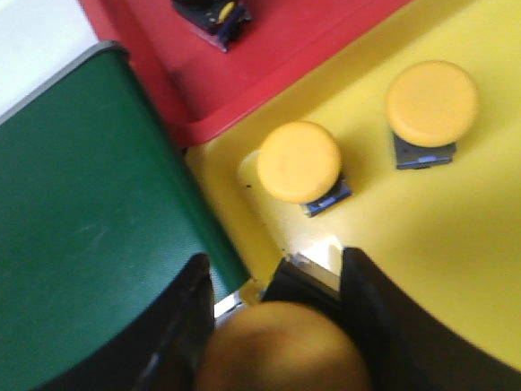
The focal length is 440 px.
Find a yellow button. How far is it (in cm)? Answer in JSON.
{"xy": [431, 99], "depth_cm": 18.8}
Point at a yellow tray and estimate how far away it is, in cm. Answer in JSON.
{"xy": [465, 233], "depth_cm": 24.6}
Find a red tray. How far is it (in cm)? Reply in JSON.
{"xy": [202, 88], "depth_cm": 30.1}
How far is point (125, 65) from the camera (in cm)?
25.2
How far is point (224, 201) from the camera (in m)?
0.251
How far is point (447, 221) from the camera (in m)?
0.249
